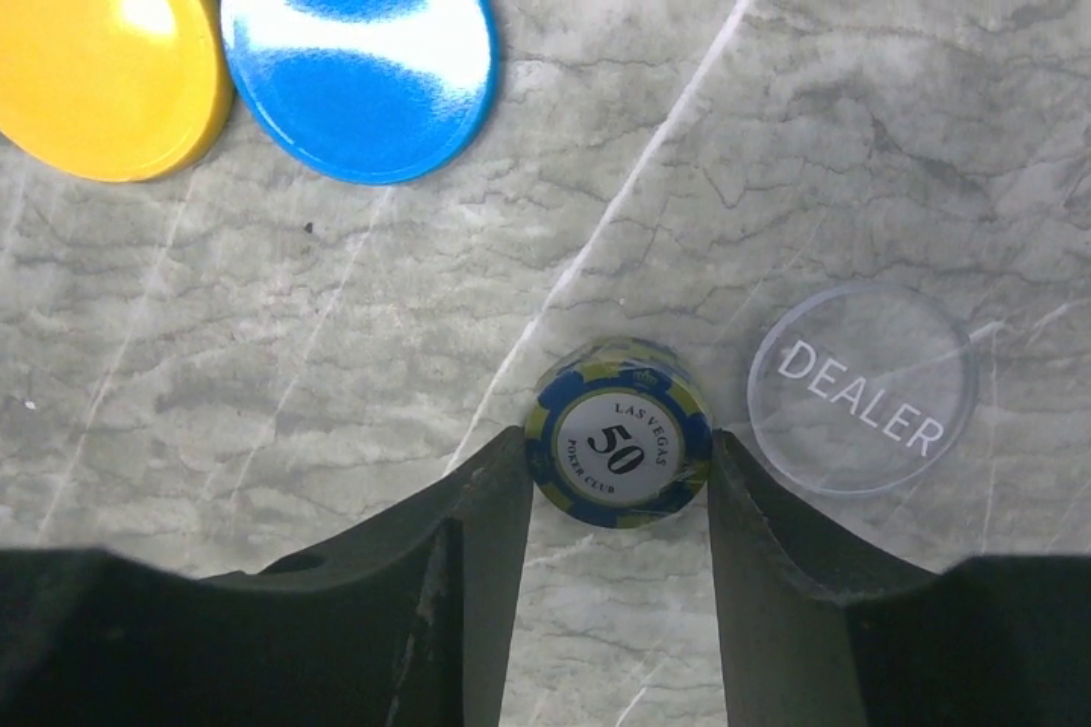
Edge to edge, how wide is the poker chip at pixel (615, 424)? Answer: approximately 3.9 centimeters
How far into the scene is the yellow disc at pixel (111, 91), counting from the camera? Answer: approximately 12.3 centimeters
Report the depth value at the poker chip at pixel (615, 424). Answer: approximately 13.6 centimeters
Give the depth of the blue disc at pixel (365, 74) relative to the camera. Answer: approximately 12.2 centimeters
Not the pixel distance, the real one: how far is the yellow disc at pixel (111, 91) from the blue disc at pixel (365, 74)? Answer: approximately 4.9 centimeters
